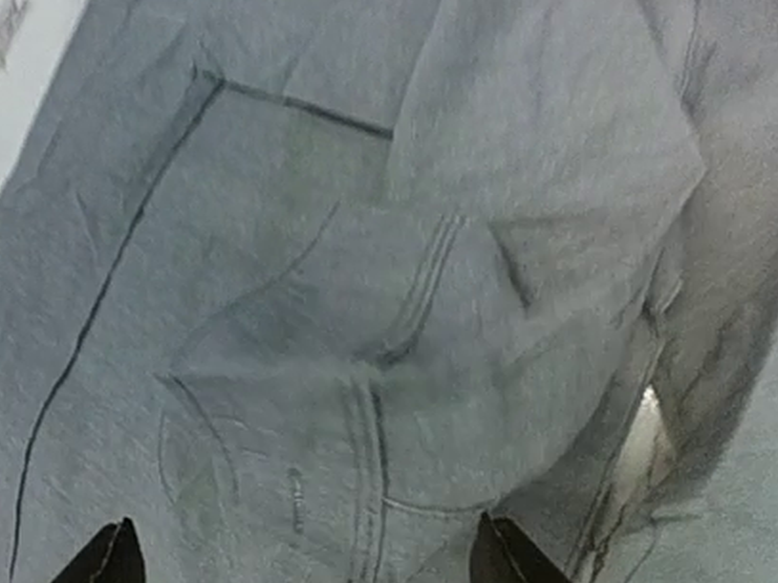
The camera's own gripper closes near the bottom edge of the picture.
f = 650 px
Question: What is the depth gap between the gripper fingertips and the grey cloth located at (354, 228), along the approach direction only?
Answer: 163mm more.

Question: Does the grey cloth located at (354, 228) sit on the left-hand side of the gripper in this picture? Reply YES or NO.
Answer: NO

